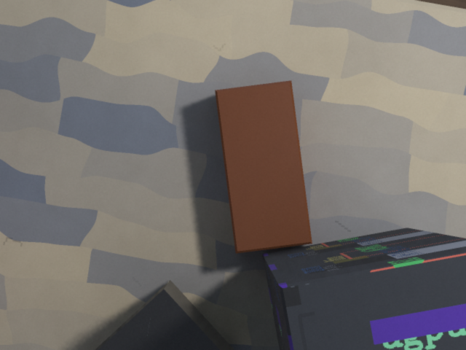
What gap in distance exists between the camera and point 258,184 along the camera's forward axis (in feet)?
1.829

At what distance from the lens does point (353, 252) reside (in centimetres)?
46.9

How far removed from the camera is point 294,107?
55.9cm

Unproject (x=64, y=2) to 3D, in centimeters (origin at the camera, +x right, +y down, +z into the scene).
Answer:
(-7.1, -7.2, 58.4)

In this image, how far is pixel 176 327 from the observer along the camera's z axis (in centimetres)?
52.6

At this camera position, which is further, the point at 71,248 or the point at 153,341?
the point at 71,248

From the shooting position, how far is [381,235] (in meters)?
0.550

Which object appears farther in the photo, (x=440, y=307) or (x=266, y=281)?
(x=266, y=281)

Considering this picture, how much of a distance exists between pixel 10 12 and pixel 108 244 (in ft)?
0.347

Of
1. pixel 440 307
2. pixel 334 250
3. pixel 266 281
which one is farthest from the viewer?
pixel 266 281

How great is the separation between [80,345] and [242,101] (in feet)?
0.405

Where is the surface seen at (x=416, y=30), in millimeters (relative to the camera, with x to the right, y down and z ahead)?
(77, -60, 584)

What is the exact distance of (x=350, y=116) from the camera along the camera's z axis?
583 mm

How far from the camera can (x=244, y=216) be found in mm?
557

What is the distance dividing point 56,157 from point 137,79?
0.154 ft

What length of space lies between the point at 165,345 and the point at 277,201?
0.076 m

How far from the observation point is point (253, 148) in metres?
0.558
